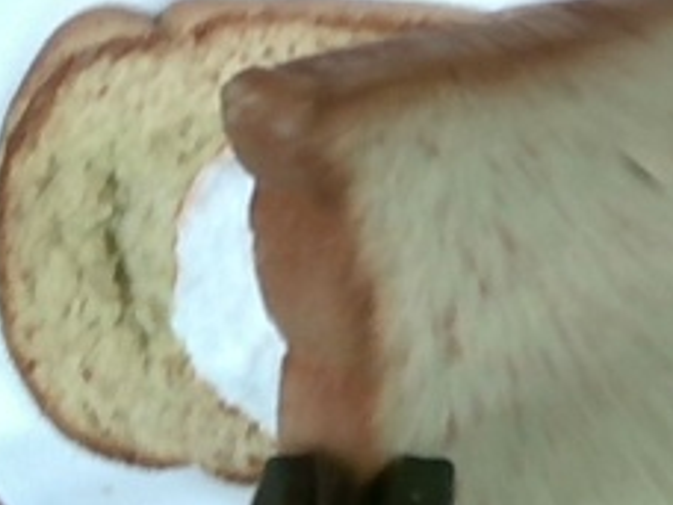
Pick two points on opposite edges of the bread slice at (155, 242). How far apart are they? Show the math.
Real span ≈ 9.9 cm
Edges: (74, 434), (257, 2)
Span in pixels = √((257 − 74)² + (434 − 2)²) = 469 px
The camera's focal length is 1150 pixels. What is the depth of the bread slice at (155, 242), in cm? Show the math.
Depth = focal length × real span ÷ span in pixels = 1150 × 9.9 ÷ 469 = 24.3 cm
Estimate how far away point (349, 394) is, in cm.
14.2
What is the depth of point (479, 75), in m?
0.153
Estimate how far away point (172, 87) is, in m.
0.226
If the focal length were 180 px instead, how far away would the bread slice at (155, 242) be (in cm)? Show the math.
Depth = focal length × real span ÷ span in pixels = 180 × 9.9 ÷ 469 = 3.8 cm
